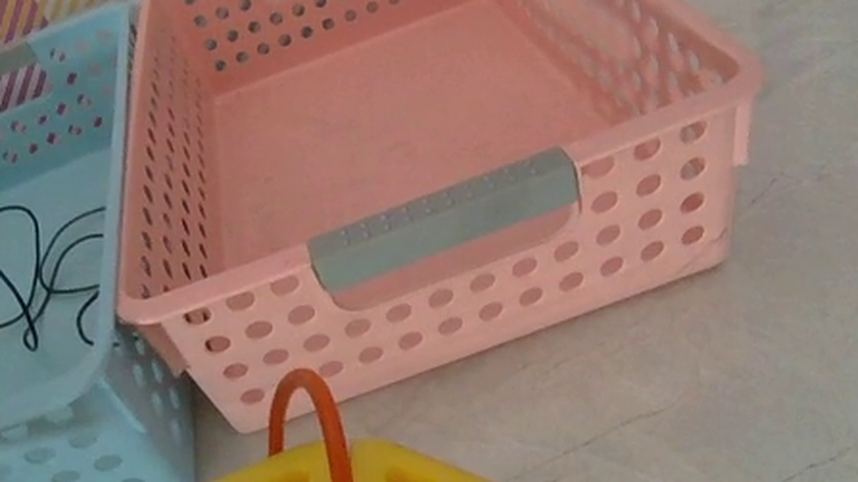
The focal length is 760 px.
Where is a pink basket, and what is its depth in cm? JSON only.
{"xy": [404, 164], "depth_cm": 37.3}
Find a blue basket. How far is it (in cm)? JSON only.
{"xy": [31, 452], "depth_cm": 22.5}
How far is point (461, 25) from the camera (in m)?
0.463
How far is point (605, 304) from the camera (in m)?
0.270
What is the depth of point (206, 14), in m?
0.461
